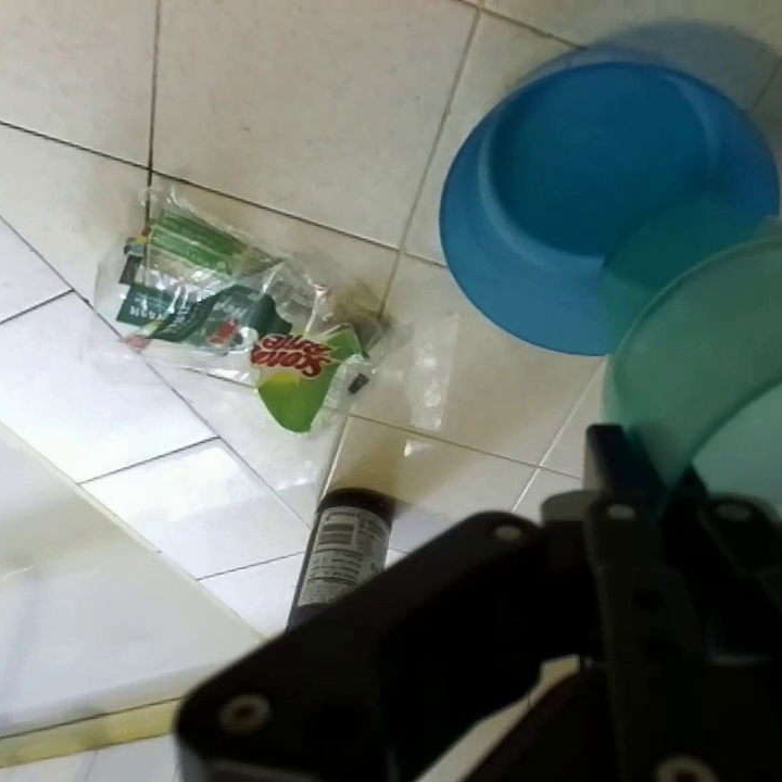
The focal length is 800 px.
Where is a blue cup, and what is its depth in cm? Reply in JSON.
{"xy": [613, 139], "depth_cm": 30.6}
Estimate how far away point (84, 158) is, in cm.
33.0
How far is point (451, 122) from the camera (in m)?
0.311
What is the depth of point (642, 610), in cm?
9.6
